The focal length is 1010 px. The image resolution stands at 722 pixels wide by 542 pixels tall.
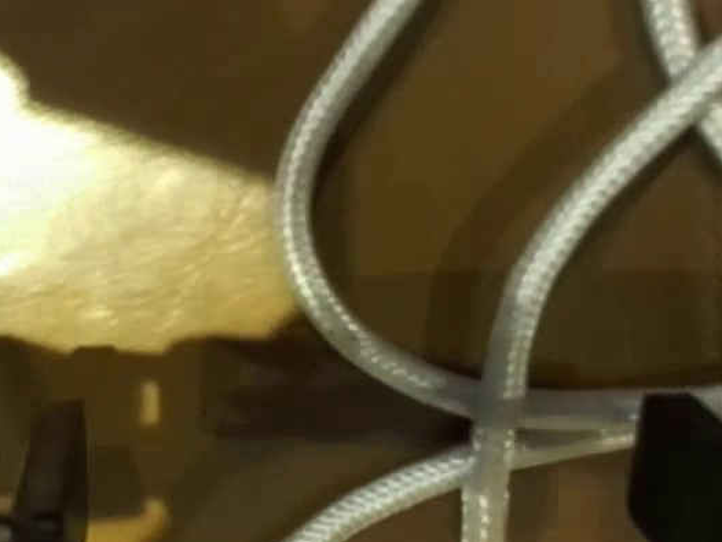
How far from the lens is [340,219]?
16.6 cm

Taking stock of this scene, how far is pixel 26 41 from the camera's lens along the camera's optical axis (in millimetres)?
160

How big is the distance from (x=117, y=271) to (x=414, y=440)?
5.8cm

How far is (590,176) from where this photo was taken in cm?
16.0

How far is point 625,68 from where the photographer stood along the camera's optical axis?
0.16 m

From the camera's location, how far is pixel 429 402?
16.9 cm

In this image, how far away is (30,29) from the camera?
0.16 meters

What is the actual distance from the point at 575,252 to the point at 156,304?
6.8 cm

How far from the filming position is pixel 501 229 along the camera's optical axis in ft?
0.54

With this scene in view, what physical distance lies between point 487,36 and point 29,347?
9.1cm

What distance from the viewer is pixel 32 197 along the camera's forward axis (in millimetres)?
165

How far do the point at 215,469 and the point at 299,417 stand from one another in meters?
0.02

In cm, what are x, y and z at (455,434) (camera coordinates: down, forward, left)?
(2.8, 17.4, -1.6)

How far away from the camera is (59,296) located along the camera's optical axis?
0.17m

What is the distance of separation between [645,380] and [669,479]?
0.77 inches

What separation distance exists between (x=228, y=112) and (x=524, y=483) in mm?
79

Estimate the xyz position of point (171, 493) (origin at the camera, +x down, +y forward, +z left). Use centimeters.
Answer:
(4.0, 17.5, 3.4)

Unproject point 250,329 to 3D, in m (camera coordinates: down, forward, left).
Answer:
(0.010, 0.170, 0.019)
